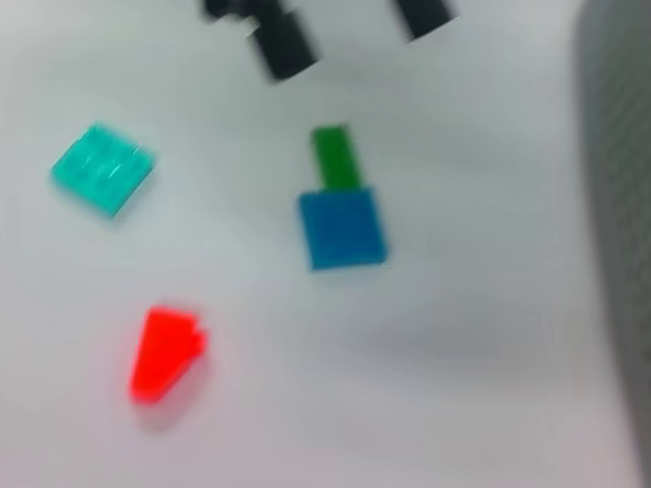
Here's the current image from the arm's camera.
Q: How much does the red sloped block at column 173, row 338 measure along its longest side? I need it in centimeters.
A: 3.2 centimeters.
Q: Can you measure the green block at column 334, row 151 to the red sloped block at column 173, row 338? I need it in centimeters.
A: 11.3 centimeters.
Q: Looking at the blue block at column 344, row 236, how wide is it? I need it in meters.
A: 0.031 meters.
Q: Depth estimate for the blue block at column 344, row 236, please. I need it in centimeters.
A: 38.7 centimeters.
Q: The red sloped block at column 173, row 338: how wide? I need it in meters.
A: 0.019 meters.
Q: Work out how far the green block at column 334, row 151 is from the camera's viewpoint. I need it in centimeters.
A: 41.7 centimeters.
